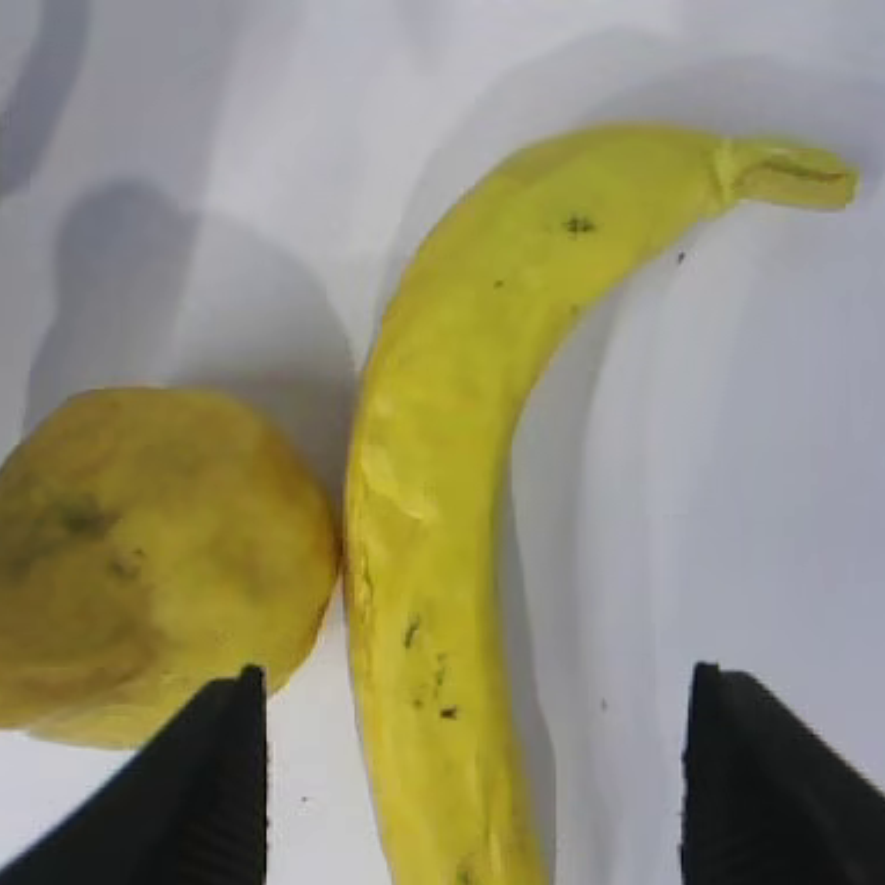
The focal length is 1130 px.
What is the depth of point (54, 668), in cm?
18.8
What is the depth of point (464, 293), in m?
0.217
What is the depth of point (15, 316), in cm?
25.9
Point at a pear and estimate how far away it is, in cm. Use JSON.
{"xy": [116, 568], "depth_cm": 19.8}
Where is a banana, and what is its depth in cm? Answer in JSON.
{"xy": [455, 534], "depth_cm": 22.3}
